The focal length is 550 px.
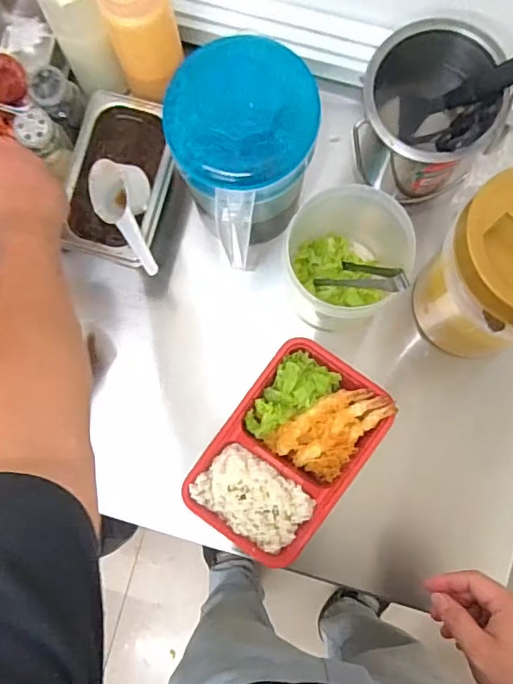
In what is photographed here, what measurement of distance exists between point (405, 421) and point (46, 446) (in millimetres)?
522

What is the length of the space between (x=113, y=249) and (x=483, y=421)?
461mm

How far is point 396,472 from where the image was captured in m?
0.705

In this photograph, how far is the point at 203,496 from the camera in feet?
1.868

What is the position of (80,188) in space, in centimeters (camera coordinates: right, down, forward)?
(-18.8, -15.8, 61.5)

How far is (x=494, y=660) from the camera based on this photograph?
395 millimetres

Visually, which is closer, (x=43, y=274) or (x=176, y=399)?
(x=43, y=274)

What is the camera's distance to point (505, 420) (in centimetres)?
63.4

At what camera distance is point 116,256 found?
596 millimetres

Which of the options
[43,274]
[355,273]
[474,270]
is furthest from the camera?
[355,273]

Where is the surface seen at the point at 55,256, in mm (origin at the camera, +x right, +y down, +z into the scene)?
(-158, -64, 445)

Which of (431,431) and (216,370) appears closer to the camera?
(431,431)

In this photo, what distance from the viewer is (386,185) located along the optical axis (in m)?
0.671

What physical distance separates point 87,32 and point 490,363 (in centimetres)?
54.5

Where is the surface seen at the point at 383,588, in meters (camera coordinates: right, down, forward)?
(0.164, 0.319, 0.677)

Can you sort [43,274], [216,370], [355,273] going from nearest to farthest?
[43,274] < [355,273] < [216,370]

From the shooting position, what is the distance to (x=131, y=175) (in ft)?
1.943

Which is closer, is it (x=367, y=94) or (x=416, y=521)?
(x=367, y=94)

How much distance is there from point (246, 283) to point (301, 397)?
21.8 cm

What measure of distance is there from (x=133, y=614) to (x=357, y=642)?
0.661 meters

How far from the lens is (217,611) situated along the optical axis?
2.671 ft

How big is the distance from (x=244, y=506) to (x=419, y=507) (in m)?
0.251

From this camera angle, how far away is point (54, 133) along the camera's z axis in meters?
0.591
